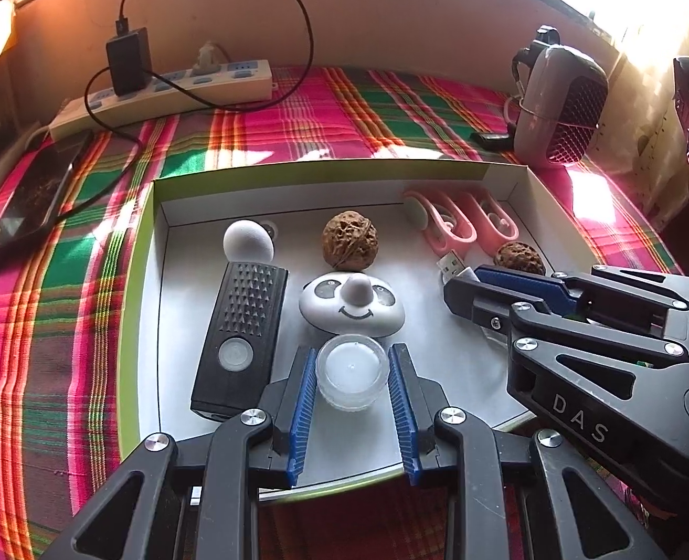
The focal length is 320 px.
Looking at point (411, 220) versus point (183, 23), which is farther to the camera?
point (183, 23)

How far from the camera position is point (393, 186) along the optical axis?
184 mm

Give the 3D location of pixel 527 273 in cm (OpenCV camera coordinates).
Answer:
(8.7, -0.3, 13.7)

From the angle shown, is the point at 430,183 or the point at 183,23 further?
the point at 183,23

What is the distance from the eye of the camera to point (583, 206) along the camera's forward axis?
9.91 inches

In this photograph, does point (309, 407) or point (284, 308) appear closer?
point (309, 407)

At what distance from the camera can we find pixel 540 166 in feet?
0.861

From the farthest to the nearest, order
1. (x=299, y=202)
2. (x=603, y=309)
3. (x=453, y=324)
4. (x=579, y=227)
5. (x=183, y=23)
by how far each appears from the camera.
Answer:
(x=183, y=23)
(x=579, y=227)
(x=299, y=202)
(x=453, y=324)
(x=603, y=309)

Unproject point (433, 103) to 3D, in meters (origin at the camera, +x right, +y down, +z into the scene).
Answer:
(0.105, -0.210, 0.333)

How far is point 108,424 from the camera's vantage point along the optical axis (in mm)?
102

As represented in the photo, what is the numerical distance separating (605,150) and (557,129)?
48.9 cm

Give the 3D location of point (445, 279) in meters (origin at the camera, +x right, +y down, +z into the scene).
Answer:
(0.051, 0.000, 0.159)

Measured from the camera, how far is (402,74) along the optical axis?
1.276 feet

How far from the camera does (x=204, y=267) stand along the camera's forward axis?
154 millimetres

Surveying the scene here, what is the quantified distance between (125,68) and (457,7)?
1.403 feet

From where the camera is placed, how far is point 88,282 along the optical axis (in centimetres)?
14.0

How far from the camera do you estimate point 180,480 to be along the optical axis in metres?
0.063

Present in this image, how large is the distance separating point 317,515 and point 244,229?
0.124m

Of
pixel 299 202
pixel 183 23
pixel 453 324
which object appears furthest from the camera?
pixel 183 23

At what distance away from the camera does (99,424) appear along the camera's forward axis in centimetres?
10.1

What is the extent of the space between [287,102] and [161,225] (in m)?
0.201

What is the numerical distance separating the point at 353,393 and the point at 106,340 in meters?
0.120

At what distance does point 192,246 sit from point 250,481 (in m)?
0.131
